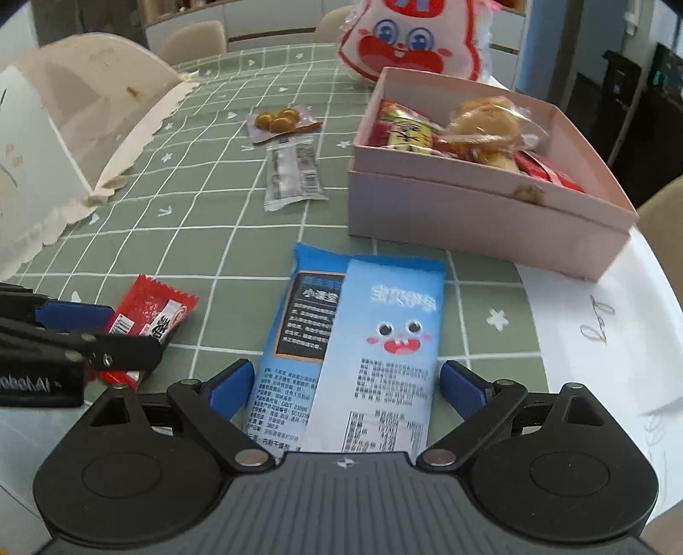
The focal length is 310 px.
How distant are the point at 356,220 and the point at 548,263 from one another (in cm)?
13.9

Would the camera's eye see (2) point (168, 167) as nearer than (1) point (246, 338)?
No

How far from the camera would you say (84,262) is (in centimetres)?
20.6

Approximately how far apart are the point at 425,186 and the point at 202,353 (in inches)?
6.22

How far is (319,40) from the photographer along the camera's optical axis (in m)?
0.798

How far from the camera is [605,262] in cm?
17.6

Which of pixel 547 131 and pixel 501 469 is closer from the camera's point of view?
pixel 501 469

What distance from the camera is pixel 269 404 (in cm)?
12.8

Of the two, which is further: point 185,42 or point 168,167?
point 185,42

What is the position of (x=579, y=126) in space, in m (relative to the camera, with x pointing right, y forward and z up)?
(1.559, 1.488, 1.083)

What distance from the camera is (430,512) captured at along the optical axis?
0.138 ft

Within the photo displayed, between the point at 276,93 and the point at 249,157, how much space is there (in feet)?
0.644

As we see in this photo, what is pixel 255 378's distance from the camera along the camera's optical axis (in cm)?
13.9

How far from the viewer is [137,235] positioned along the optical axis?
8.77 inches

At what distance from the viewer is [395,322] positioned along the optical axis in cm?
15.6

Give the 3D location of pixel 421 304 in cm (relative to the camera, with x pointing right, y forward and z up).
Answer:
(4.0, 16.5, -0.8)

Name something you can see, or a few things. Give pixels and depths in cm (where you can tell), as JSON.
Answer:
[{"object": "clear silvery oblong wrapper", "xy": [293, 175]}, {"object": "white grid", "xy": [205, 213], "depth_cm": 23.4}, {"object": "shallow pink cardboard box", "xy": [482, 213], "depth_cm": 17.7}]

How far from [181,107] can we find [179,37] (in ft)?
2.695
